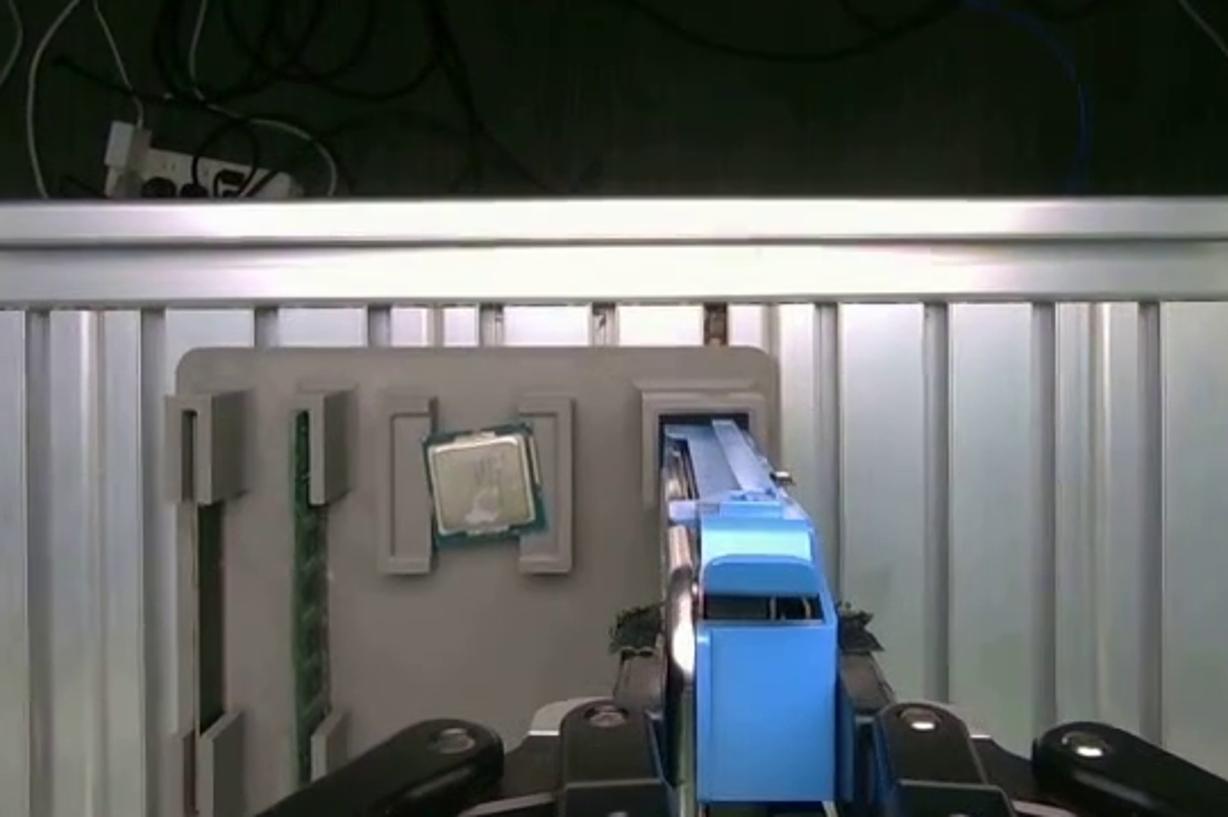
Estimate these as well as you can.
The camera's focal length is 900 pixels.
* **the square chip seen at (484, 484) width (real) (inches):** 1.4
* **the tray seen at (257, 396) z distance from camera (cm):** 30.6
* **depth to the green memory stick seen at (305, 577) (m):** 0.287
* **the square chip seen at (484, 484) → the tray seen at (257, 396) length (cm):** 8.5
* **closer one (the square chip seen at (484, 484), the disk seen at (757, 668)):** disk
